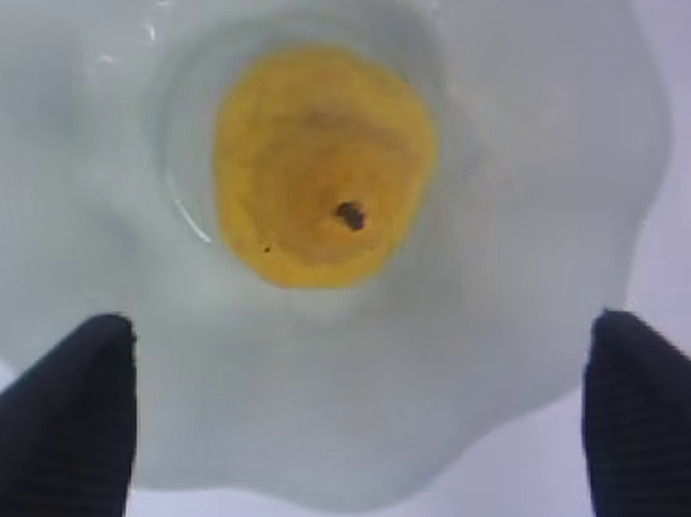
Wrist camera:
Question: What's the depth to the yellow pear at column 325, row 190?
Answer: Roughly 0.294 m from the viewpoint.

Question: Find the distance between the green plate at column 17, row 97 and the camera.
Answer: 0.284 m.

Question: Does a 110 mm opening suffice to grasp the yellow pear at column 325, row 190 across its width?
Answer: Yes

